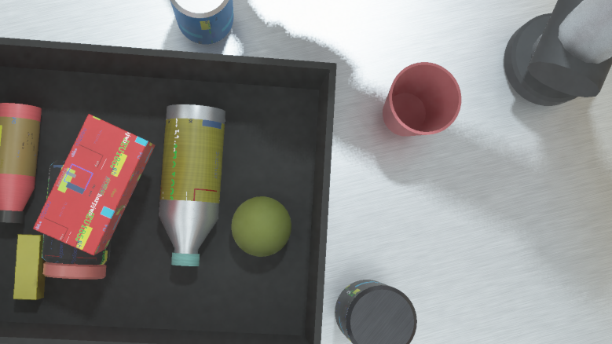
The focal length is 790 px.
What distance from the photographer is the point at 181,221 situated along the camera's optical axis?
84.2cm

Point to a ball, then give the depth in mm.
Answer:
[261, 226], 843 mm

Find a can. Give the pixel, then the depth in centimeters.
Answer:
(202, 4), 80.3 centimeters

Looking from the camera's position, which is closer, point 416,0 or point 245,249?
point 245,249

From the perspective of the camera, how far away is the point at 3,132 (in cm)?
85.2

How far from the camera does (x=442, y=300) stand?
0.921 m

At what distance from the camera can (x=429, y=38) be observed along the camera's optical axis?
94.4 cm

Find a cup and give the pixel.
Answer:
(422, 100)

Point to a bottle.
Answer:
[191, 177]

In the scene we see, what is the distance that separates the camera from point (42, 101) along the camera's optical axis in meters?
0.902

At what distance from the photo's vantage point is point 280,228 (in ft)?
2.791

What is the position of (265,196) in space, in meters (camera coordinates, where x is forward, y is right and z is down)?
(0.877, -0.045, 0.028)

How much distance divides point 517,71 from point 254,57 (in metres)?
0.318

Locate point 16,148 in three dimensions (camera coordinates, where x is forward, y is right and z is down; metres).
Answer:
(0.851, -0.311, -0.026)

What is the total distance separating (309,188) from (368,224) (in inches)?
3.21

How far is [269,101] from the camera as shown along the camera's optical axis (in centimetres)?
92.1

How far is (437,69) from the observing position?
2.740 ft

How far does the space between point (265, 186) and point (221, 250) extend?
0.089m

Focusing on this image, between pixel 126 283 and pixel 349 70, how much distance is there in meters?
0.356

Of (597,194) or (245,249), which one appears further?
(597,194)
